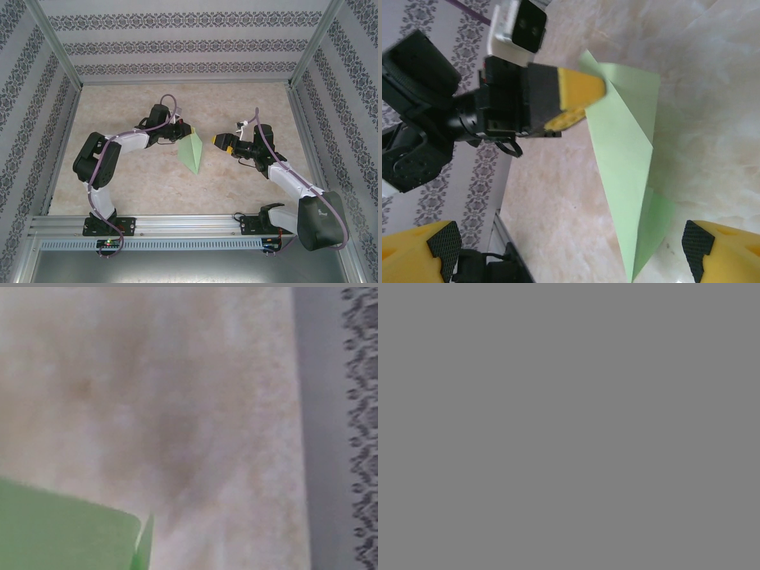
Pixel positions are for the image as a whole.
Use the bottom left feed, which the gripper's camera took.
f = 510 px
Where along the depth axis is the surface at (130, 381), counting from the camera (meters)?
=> Around 0.273 m
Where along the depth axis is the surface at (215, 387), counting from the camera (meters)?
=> Around 0.376 m
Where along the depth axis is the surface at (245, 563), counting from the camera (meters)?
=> Around 0.425 m
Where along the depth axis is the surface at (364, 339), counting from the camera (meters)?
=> Around 0.623 m
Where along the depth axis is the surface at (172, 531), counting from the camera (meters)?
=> Around 0.312 m
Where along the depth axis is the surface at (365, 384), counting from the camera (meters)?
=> Around 0.633 m
